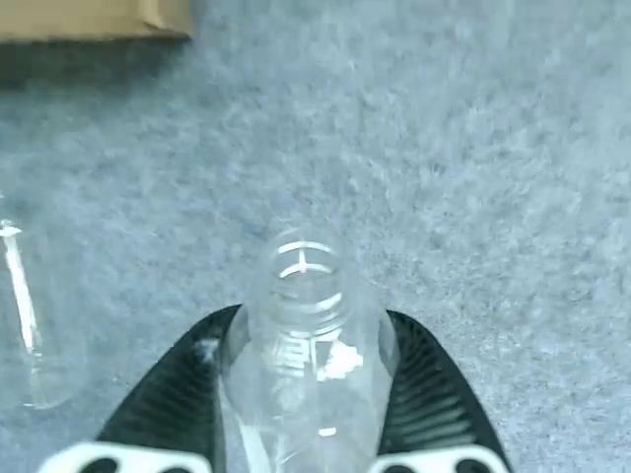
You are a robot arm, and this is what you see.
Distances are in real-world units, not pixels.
The point at column 116, row 56 and the point at column 307, row 196 sit about 3.7 inches from each other.
The camera is separated from the point at column 227, row 345 by 4.3 inches.
The vector from the point at column 600, row 131 to the point at column 471, row 109 has a length of 2.2 inches.
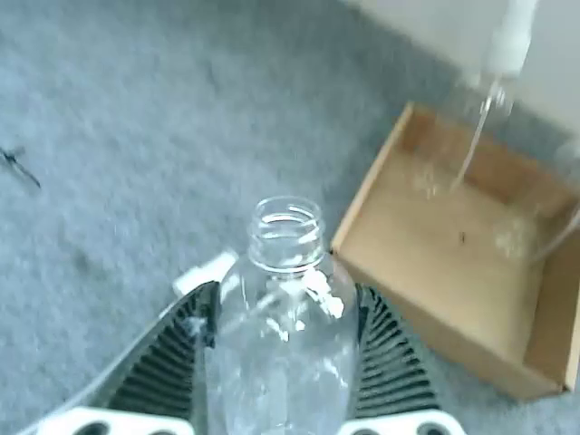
The point at column 246, row 247 and the point at column 62, row 185 sit about 5.4 inches from each other.
The camera is separated from the point at column 246, row 247 by 11.2 inches.
The vector from the point at column 178, row 370 to the point at column 459, row 39 has a length of 16.8 inches.
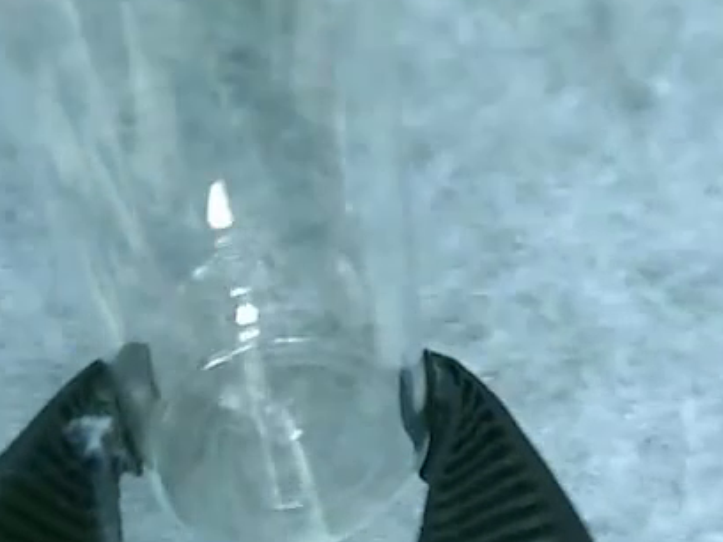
The point at column 493, row 541 and the point at column 133, row 454 sit about 1.9 inches from each other.
The camera is separated from the point at column 493, row 541 by 3.5 inches.
The vector from the point at column 590, row 75 to the point at column 59, row 480 has a length of 3.2 inches.
